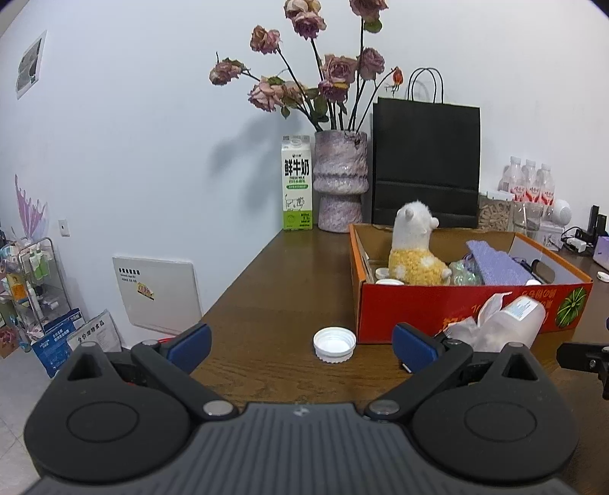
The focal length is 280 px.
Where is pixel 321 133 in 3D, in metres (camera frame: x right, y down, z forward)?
(0.044, -0.275, 0.608)

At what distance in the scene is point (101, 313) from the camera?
1.109 meters

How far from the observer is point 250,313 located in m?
0.349

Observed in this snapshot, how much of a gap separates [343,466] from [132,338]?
144.6 centimetres

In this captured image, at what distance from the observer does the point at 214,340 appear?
295 millimetres

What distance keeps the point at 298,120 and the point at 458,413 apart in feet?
2.549

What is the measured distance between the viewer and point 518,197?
590mm

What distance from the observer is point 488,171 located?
648 mm

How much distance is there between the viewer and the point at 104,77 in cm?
74.9

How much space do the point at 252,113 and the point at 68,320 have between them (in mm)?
1326

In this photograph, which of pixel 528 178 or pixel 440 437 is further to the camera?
pixel 528 178

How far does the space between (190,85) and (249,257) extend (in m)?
0.591

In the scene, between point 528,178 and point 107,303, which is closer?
point 528,178

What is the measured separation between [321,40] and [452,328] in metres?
0.761

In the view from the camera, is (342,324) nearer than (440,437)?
No

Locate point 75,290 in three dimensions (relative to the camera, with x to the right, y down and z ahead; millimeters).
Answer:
(-1219, 191, 1163)

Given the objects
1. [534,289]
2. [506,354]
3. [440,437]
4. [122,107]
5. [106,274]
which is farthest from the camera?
[106,274]

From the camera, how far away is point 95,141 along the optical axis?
2.787 ft

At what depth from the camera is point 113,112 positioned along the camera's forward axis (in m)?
0.796

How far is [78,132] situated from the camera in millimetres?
850

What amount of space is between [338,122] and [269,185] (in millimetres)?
285

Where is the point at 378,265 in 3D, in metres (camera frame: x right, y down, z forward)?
(0.131, 0.018, 0.477)

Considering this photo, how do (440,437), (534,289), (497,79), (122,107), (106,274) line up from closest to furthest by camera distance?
(440,437) → (534,289) → (497,79) → (122,107) → (106,274)
